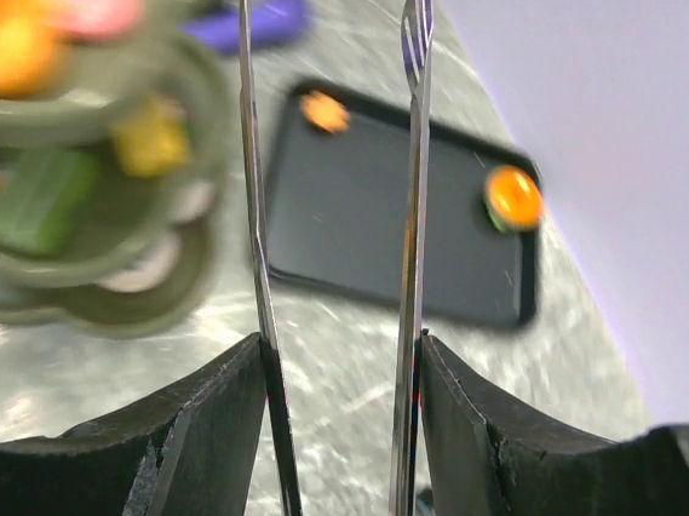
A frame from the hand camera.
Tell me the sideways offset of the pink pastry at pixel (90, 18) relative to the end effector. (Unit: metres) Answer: I'd say 0.114 metres left.
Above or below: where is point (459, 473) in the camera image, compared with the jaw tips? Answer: Point (459, 473) appears below the jaw tips in the camera image.
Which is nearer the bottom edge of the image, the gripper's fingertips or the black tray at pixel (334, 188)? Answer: The gripper's fingertips are nearer the bottom of the image than the black tray at pixel (334, 188).
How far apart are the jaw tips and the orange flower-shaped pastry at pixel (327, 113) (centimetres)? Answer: It measures 44.0 centimetres.
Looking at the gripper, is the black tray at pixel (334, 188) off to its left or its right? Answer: My answer: left.
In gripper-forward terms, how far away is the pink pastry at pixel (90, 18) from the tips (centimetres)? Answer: The pink pastry at pixel (90, 18): 14.0 centimetres.
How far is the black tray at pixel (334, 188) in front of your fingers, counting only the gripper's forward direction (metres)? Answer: About 0.341 metres along the axis.
